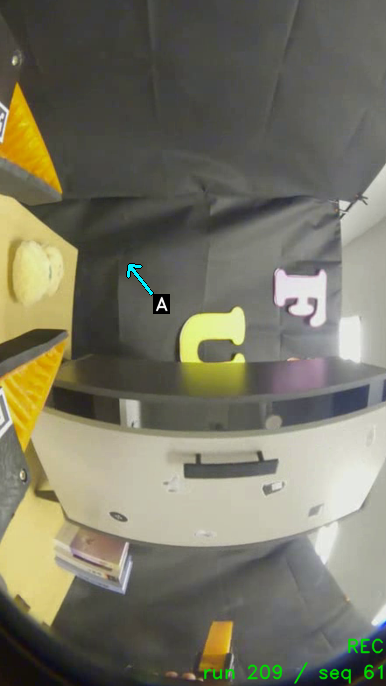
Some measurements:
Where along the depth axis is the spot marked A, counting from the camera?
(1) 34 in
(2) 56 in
1
